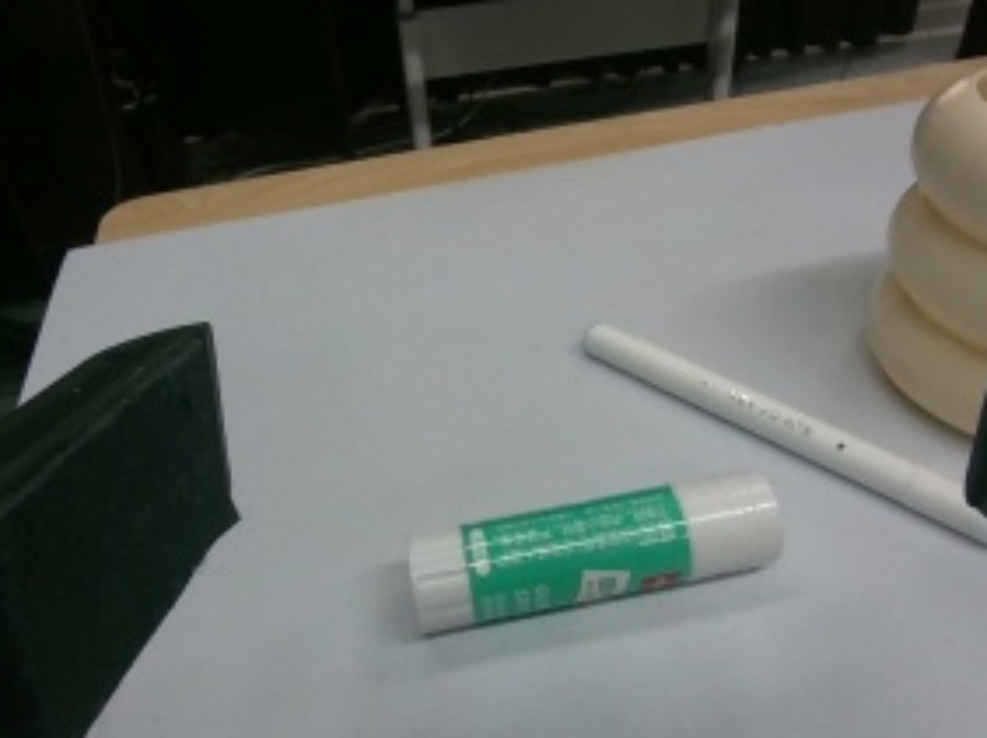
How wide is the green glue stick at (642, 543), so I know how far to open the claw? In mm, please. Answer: 26 mm
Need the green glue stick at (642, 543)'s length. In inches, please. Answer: 3.7 in
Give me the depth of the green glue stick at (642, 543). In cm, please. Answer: 19.2 cm
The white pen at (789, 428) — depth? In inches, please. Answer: 9.4 in
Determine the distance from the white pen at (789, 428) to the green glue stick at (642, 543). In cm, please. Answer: 7.5 cm
